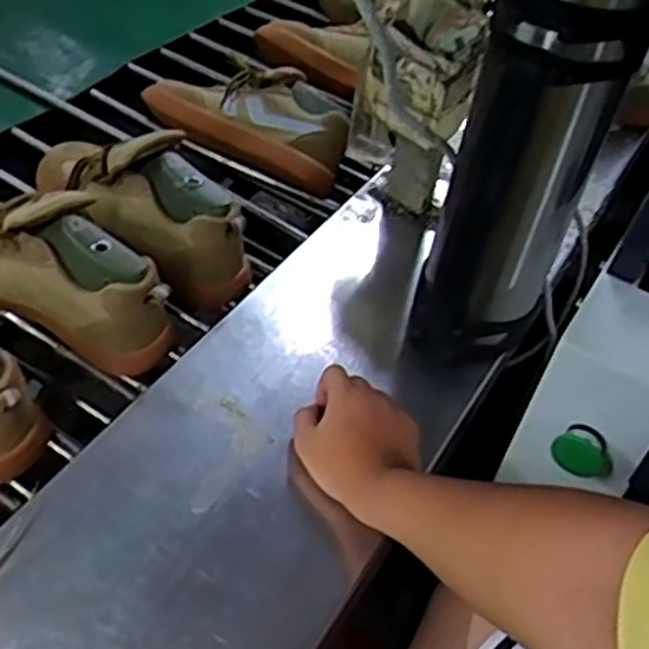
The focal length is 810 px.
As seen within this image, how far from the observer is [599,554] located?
1.382 feet

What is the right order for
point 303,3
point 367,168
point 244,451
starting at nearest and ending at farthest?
point 244,451, point 367,168, point 303,3

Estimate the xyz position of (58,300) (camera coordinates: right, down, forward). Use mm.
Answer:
(-244, -22, 736)

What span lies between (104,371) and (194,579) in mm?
238

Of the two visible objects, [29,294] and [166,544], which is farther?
[29,294]

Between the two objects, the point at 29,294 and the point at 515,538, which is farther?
the point at 29,294

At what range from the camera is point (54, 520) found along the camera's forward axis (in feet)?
1.997

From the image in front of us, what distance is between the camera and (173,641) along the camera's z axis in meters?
0.565

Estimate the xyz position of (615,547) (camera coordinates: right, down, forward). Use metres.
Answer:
(0.144, 0.111, 0.415)

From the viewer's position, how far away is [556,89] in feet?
1.852

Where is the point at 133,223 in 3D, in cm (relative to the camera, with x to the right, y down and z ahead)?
(-19.4, -10.3, 81.5)

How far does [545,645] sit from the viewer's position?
452 millimetres

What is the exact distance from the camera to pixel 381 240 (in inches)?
35.27

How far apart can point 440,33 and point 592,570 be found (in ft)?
1.722

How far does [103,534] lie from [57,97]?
65.7 cm

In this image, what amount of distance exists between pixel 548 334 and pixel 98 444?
501 mm

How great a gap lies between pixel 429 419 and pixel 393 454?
142 mm

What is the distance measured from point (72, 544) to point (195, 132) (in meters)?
0.552

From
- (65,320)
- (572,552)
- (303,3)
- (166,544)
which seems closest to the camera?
(572,552)

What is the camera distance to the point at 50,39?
122.9 centimetres

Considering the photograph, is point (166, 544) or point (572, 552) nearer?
point (572, 552)

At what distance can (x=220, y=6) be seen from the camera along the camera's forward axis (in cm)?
131.6

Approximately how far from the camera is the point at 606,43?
0.545m
